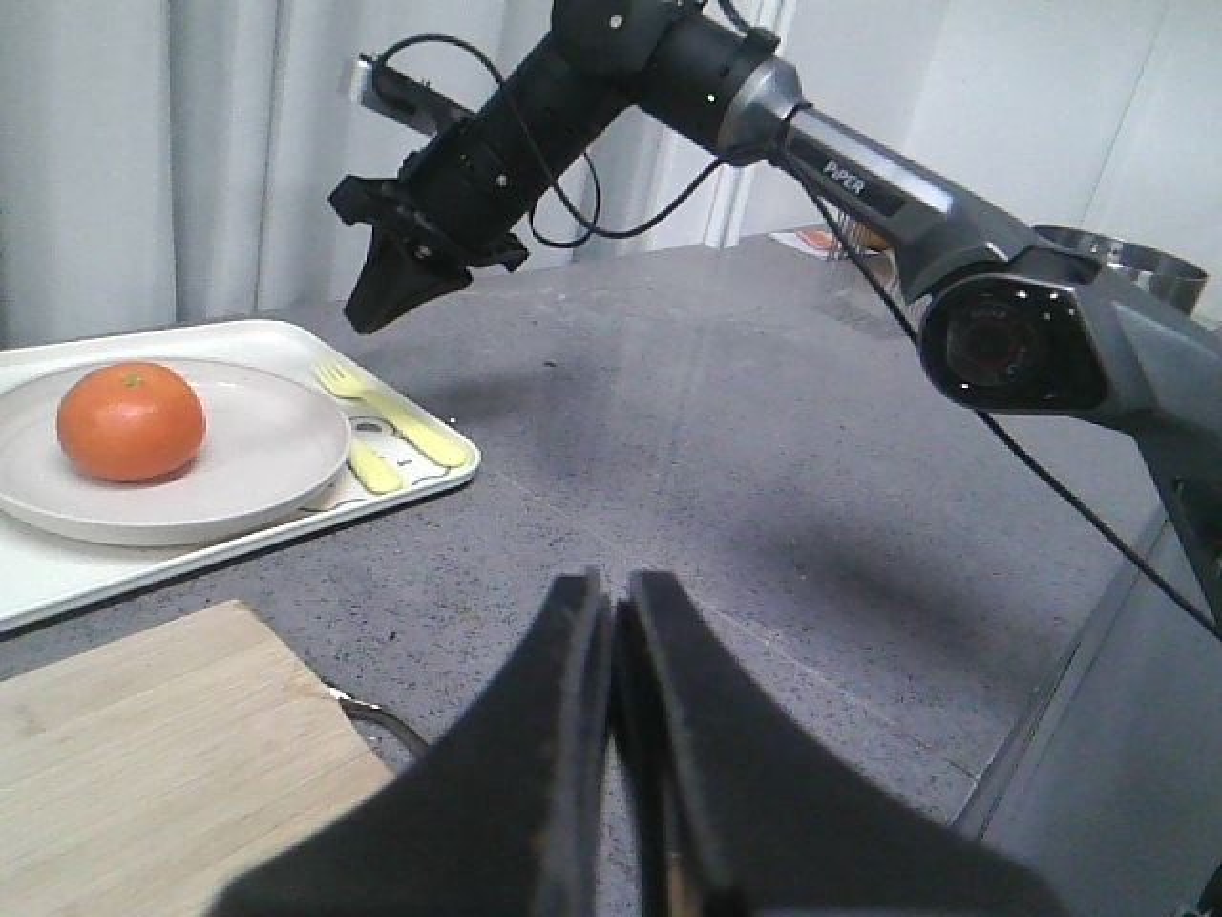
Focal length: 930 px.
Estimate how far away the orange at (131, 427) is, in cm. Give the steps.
Physical size ≈ 6.3 cm
Edges: (131, 363), (131, 480)
Size in pixels = 480 - 363 = 117 px
Distance = focal length · physical size / size in pixels = 930 · 6.3 / 117 = 50.1 cm
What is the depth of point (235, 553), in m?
0.48
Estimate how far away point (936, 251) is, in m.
0.42
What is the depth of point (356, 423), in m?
0.64
